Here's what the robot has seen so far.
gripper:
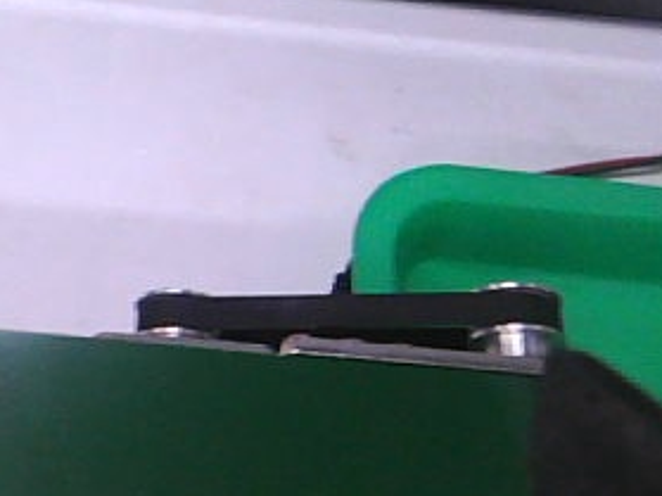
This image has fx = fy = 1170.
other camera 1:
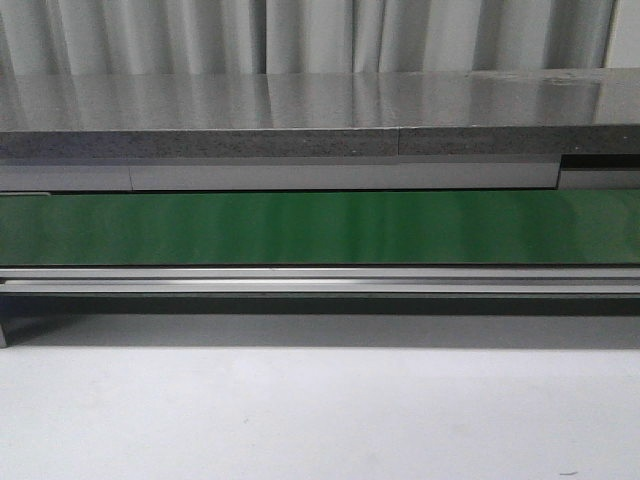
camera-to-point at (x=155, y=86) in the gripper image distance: 426 mm.
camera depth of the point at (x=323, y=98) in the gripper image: 441 mm.
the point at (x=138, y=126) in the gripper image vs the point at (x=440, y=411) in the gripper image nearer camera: The point at (x=440, y=411) in the gripper image.
